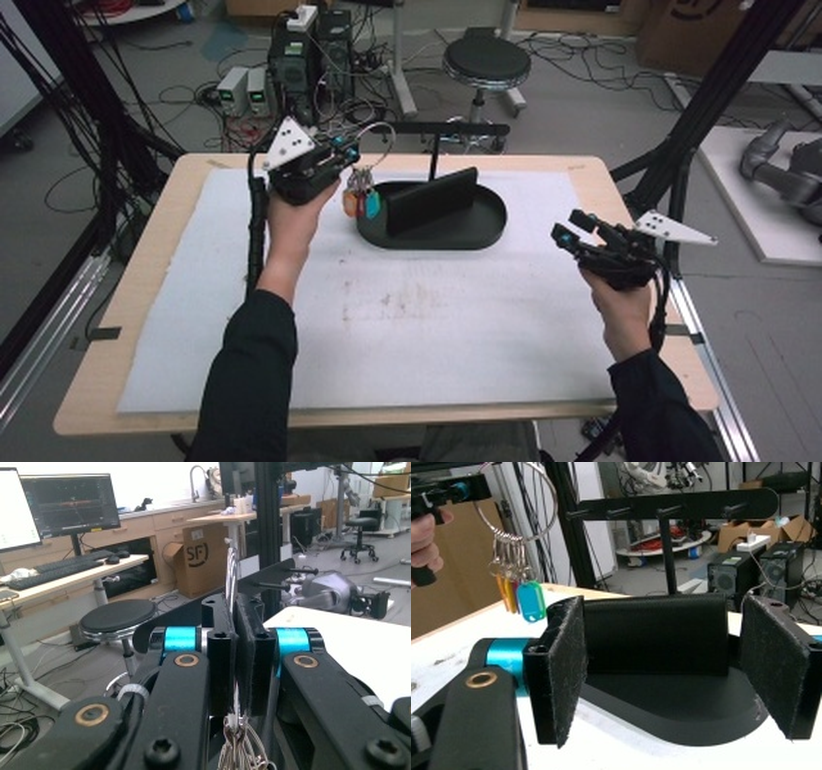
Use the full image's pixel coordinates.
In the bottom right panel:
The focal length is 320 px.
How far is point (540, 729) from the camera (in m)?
0.083
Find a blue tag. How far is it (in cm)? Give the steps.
Location: (530, 600)
Edges: (527, 583), (535, 620)
Size in pixels = √((535 - 527)² + (620 - 583)²) = 38 px
Real size ≈ 4.7 cm
Depth = focal length · real size / size in pixels = 320 · 4.7 / 38 = 39.6 cm
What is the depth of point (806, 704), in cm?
7.7
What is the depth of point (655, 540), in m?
3.125
